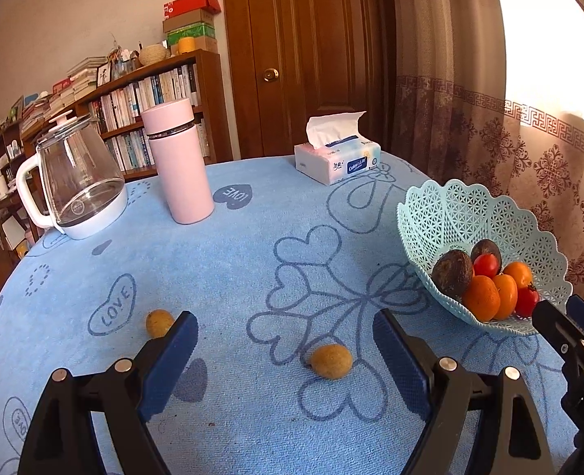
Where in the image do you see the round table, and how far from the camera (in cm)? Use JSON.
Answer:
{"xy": [246, 236], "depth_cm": 28.8}

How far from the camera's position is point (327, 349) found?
15.6 cm

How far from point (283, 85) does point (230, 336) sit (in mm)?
1196

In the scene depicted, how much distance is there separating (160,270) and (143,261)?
3.5 centimetres

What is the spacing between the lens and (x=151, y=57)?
2.549 feet

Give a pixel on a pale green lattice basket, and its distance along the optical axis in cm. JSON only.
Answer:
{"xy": [468, 215], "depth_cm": 26.2}

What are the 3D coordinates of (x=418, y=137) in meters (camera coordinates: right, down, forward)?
(0.474, -0.375, 0.803)

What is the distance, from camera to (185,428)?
12.4 cm

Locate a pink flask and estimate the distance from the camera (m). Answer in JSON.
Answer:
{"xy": [177, 162], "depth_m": 0.272}

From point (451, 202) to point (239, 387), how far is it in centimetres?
30.2

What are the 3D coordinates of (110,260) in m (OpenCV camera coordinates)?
(-0.230, 0.028, 0.258)

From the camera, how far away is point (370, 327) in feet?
0.612

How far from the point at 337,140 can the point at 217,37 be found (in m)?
1.068

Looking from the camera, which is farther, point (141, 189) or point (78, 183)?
point (141, 189)

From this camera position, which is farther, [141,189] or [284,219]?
[141,189]

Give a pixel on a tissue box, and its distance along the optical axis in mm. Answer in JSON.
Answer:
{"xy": [336, 159], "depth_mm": 364}

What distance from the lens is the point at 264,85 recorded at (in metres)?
1.065

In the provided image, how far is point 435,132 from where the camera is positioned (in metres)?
0.737

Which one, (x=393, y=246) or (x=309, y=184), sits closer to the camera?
(x=393, y=246)

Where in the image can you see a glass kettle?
(77, 182)

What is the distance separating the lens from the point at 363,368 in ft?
0.522

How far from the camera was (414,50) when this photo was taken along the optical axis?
25.86 inches
